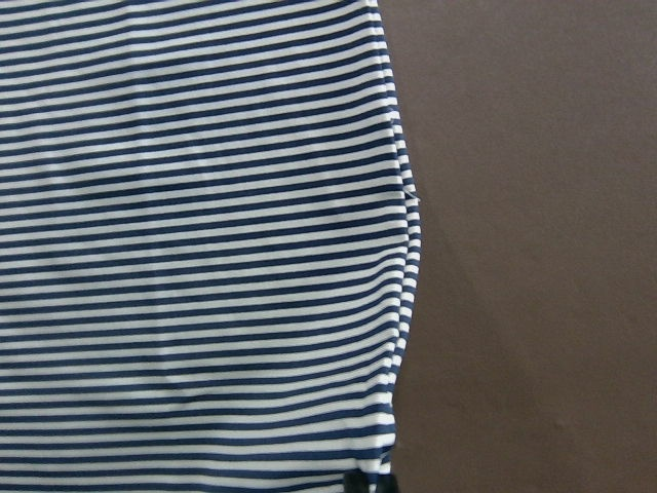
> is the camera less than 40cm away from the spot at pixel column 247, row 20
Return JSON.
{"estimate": true}
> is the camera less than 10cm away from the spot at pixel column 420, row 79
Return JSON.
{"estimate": false}
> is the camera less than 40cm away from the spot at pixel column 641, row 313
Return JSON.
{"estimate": true}
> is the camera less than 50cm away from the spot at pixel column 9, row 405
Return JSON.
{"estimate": true}
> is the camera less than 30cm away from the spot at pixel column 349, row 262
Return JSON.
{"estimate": true}
